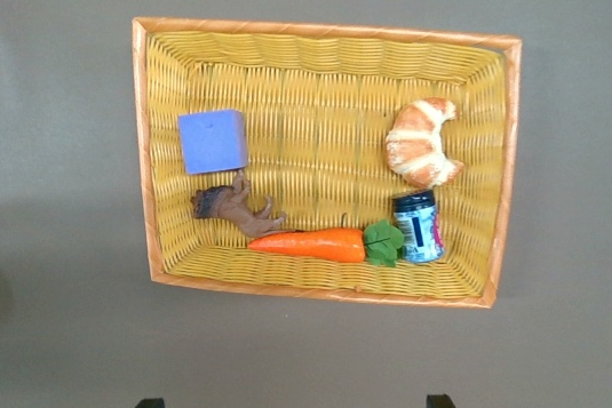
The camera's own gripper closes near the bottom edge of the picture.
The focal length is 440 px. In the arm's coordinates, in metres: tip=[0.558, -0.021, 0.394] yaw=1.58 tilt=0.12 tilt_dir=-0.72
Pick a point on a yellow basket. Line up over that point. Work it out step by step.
Yellow basket: at (325, 34)
Going straight down, the gripper lands at: (341, 226)
Offset right in the picture ≈ -0.011 m
Offset up in the picture ≈ 0.204 m
Picture right, in the arm's axes = (cos(yaw), sin(yaw)) = (cos(1.58), sin(1.58)) = (-0.009, 1.000)
Picture up, in the arm's axes = (-sin(yaw), cos(yaw)) = (-1.000, -0.009)
Move = offset right * picture right + offset up * picture up = -0.011 * (-0.009, 1.000) + 0.204 * (-1.000, -0.009) = (-0.204, -0.013) m
New position = tip + move = (0.558, -0.021) + (-0.204, -0.013) = (0.354, -0.034) m
Distance to move = sqrt((-0.204)^2 + (-0.013)^2) = 0.204 m
Lined up before moving (within 0.02 m)? 0.204 >= 0.02, so no
